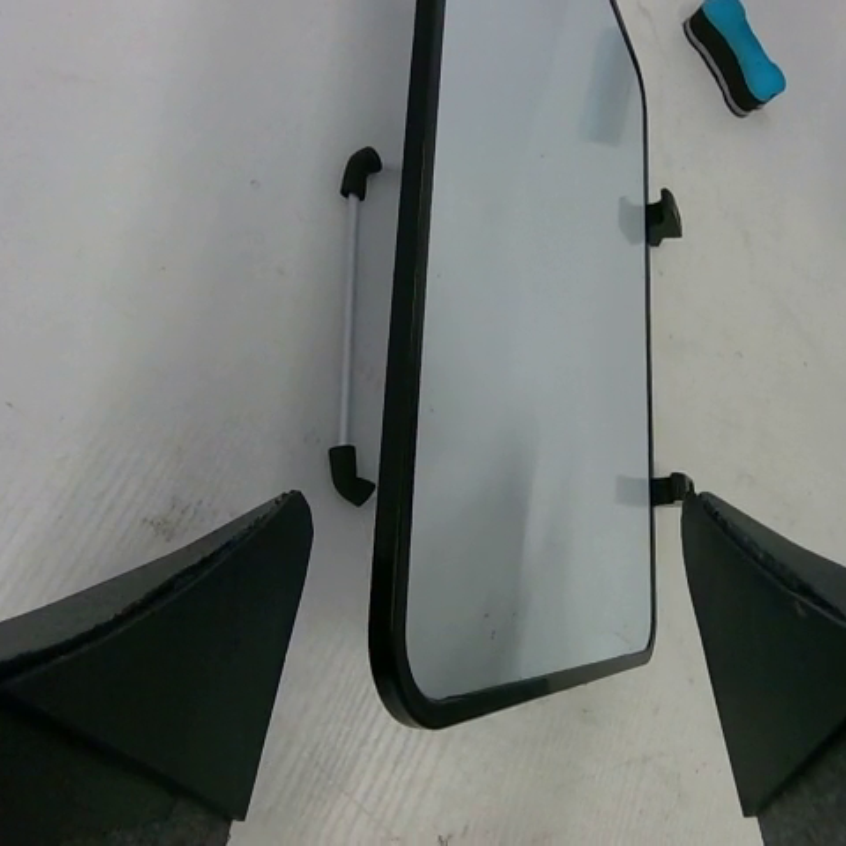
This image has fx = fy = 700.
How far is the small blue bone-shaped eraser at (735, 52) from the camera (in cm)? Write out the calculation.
Actual span ~ 3.3 cm
Endpoints: (709, 68), (756, 40)
Span in pixels = sqrt((756 - 709)**2 + (68 - 40)**2) = 55 px
Depth = focal length * actual span / span in pixels = 700 * 3.3 / 55 = 42.0 cm
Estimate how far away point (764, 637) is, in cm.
10.2
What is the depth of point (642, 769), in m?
0.319
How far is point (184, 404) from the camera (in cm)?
25.9
